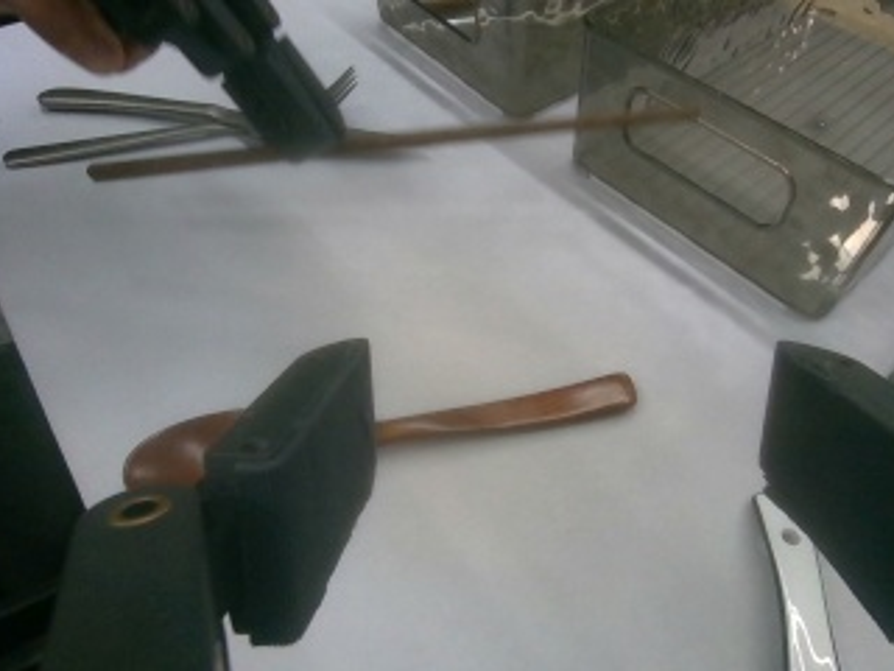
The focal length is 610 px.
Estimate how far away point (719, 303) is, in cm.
27.1
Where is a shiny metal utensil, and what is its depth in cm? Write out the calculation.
Pixel: (792, 549)
Edge pixels: (776, 586), (820, 578)
Size in pixels = √((820 − 776)² + (586 − 578)²) = 45 px
Actual size ≈ 1.5 cm
Depth = focal length × actual size / size in pixels = 610 × 1.5 / 45 = 20.3 cm
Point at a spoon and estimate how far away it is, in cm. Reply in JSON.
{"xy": [166, 459], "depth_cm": 20.2}
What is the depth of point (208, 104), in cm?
34.0
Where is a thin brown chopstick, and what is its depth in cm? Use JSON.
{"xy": [364, 141], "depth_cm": 32.1}
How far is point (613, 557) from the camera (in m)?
0.207
